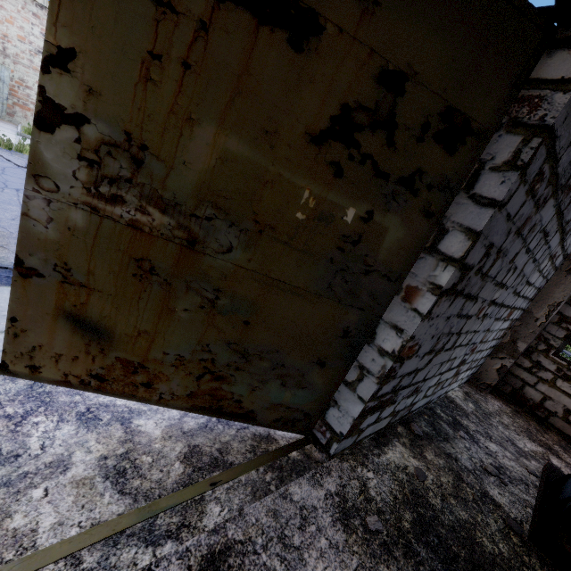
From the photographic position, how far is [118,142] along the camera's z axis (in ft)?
5.85

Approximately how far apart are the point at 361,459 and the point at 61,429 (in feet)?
9.40

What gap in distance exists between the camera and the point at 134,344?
234 cm

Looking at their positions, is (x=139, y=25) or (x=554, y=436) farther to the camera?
(x=554, y=436)

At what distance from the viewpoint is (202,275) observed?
2.20 metres

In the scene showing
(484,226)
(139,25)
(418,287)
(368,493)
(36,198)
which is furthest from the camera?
(368,493)

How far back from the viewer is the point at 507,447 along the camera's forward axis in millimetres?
4715

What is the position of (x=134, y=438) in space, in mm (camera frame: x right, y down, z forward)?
(-1279, 1294, 2414)

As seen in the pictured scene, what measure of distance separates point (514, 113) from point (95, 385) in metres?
3.88

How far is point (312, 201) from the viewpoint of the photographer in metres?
2.10

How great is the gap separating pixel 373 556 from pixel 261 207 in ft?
9.42

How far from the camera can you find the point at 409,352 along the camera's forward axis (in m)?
2.63

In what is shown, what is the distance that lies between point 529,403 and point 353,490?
6266 mm

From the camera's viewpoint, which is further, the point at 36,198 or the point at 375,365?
the point at 375,365

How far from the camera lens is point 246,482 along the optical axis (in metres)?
2.35

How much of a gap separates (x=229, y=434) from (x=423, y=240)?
8.24 ft

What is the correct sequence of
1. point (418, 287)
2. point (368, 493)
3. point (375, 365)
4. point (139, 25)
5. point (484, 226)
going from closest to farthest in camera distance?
point (139, 25) → point (484, 226) → point (418, 287) → point (375, 365) → point (368, 493)

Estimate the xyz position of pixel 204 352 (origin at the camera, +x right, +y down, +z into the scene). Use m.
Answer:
(-0.70, 0.58, 2.47)

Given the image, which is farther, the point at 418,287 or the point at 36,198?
the point at 418,287

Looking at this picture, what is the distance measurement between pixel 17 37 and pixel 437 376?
19580mm

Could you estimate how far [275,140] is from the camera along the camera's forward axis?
1907 mm

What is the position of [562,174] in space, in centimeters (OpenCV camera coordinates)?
(252, -101, 260)

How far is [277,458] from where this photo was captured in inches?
105
